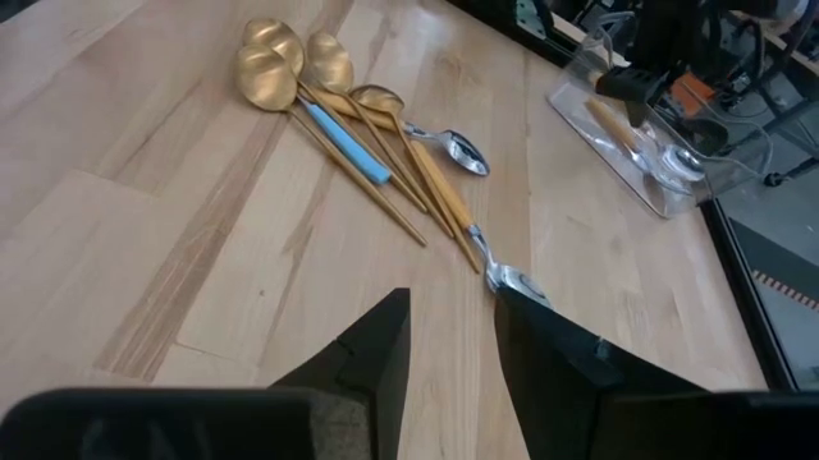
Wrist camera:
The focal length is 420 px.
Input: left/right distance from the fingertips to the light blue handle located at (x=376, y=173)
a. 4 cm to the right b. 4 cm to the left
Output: b.
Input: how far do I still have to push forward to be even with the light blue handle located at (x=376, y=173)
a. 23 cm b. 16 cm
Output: a.
